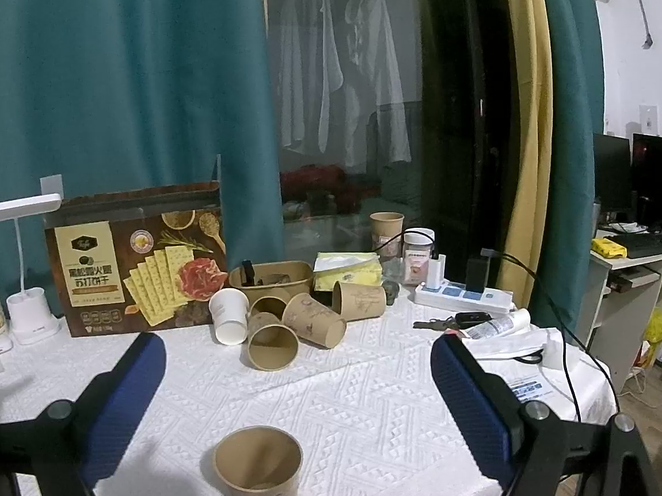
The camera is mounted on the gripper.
Q: Which side of the white cup do I nudge, right or left, so it ends up farther from the middle of the image?
A: right
Q: If a marble started at the white cup and rolled straight toward the right edge of the photo, would it cross the photo's centre line?
A: yes
